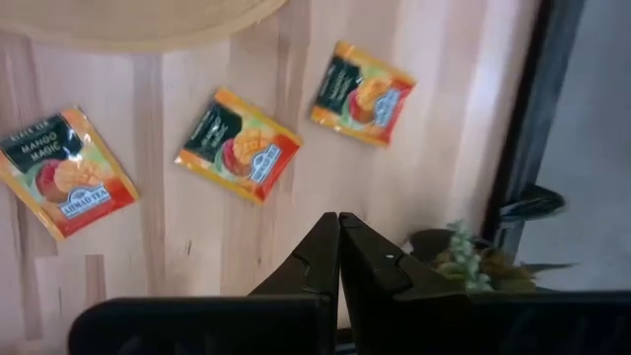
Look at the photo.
> Down or up in the picture: which way must the orange-red sachets go to end up at the small potted plant? Format: JSON
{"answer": "down"}
> Can you tell me if the orange-red sachets is right or left of the small potted plant in this shot? Format: JSON
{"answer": "left"}
> Quick check: is the orange-red sachets less than 1.8 inches wide? Format: JSON
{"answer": false}
